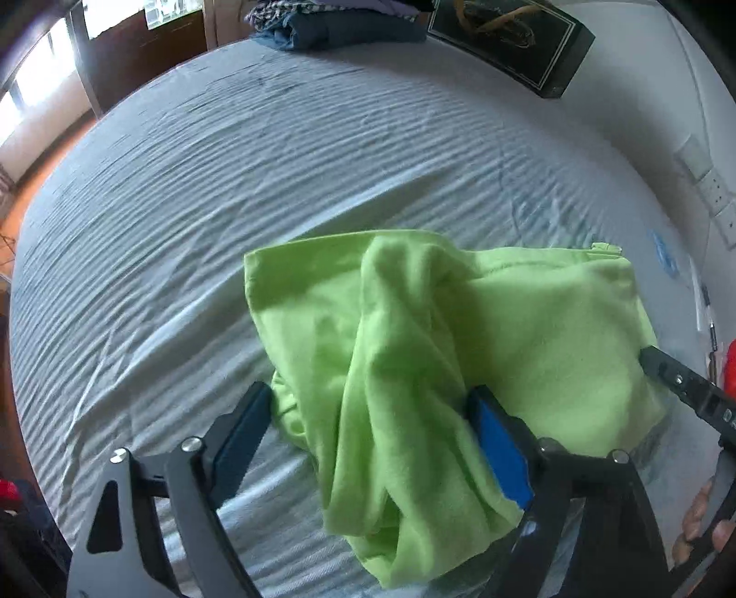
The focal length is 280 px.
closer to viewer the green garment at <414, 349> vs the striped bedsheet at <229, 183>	The green garment
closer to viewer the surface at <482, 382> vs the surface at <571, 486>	The surface at <571, 486>
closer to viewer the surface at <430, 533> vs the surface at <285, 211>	The surface at <430, 533>
